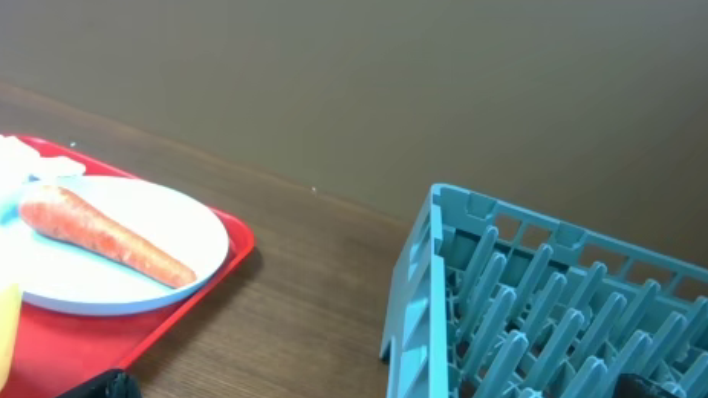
Depth of the spot at pixel 61,101 from the viewer? No need to be exact. 0.67 m
What depth would a depth sensor at the camera report for the spot at pixel 259,377? No need to be exact. 0.34 m
How far away from the viewer does the spot at pixel 534,342 sit? No need to be exact. 0.42 m
